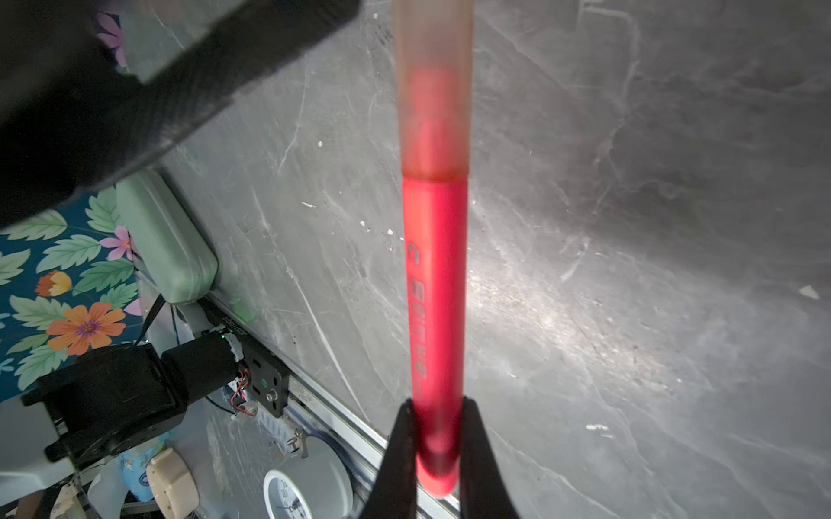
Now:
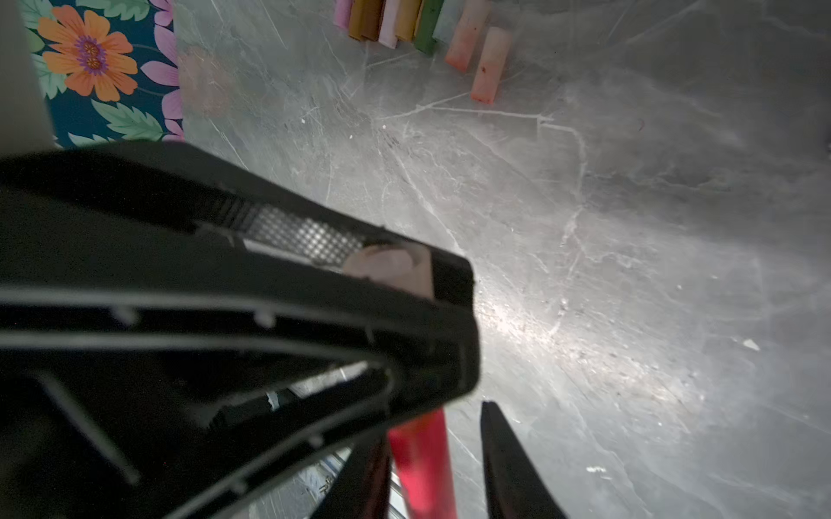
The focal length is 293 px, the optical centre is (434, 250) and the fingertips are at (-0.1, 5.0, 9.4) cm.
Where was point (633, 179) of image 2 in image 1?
[697, 83]
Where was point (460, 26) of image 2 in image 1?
out of view
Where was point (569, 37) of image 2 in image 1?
out of view
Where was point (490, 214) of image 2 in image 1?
[504, 132]
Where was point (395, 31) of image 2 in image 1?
out of view
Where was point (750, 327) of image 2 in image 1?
[812, 271]
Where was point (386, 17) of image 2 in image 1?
out of view
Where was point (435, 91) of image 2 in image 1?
out of view
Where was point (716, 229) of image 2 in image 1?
[795, 148]
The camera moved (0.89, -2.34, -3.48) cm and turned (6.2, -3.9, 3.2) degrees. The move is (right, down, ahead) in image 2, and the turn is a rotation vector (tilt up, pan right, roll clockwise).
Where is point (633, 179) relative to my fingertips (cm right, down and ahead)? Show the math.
Match in image 1: (697, 83)
Lens distortion: small
Without the rotation = (697, 83) rotated by (-6.2, 3.9, -3.2) degrees = (709, 99)
Disparity in y = 99 − 179 = -80 px
Pixels from centre = 99 − 250 = -151 px
Depth = (focal length × move down − pixels from centre × move ahead) / disparity = (293 × (-2.34) − (-151) × (-3.48)) / (-80) = (-685.62 − 525.48) / (-80) = -1211.1 / (-80) = 15.1 cm
Right of the camera ≈ 10.2 cm
Down from the camera ≈ -3.4 cm
Offset = (right, down, depth) − fingertips = (10.2, -3.4, 15.1) − (-0.1, 5.0, 9.4) = (10.3, -8.4, 5.7) cm
Would the fingertips close on that exact spot? no
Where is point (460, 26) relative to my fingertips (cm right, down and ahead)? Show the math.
Match in image 1: out of view, so can't triangulate
Estimated depth ≈ 17.9 cm
Right of the camera ≈ 1.5 cm
Down from the camera ≈ -12.9 cm
Offset = (right, down, depth) − fingertips = (1.5, -12.9, 17.9) − (-0.1, 5.0, 9.4) = (1.6, -17.9, 8.5) cm
Would the fingertips close on that exact spot? no
